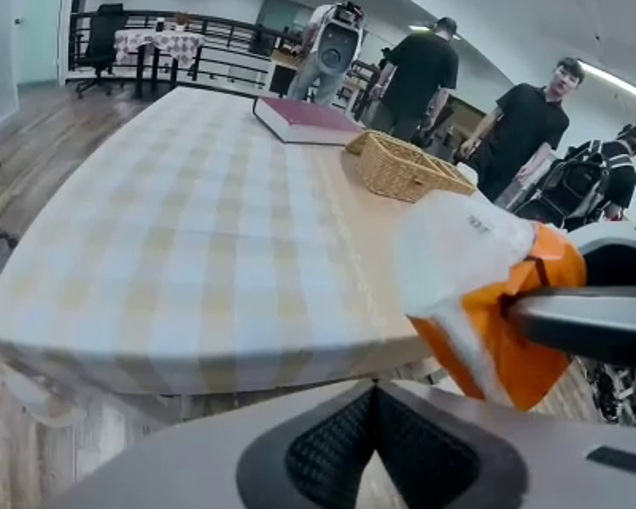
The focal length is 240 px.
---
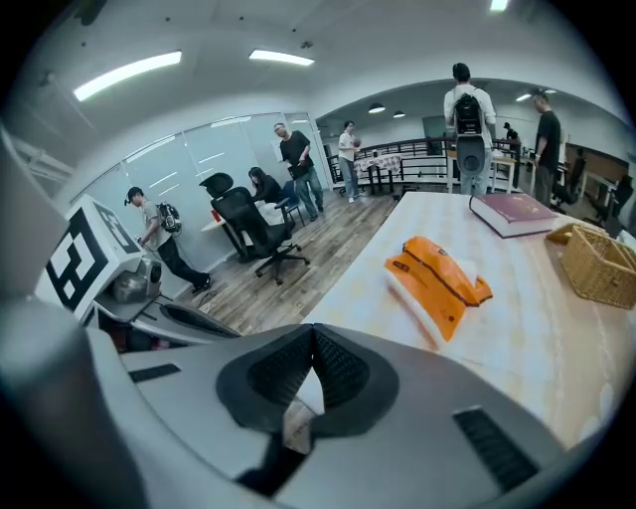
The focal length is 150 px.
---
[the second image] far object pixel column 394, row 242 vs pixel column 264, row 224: Pixel column 264, row 224.
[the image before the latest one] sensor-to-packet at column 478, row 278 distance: 0.092 m.
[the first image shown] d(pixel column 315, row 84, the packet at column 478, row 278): 2.542 m.
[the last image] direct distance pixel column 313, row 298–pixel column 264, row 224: 0.785 m.
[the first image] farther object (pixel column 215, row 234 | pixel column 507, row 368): Pixel column 215, row 234.
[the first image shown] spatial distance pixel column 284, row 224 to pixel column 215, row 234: 0.101 m.
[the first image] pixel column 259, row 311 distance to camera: 0.263 m.
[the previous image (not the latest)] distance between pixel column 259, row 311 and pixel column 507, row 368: 0.236 m.
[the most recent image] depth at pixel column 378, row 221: 2.026 m.
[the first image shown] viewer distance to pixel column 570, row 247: 0.083 m.
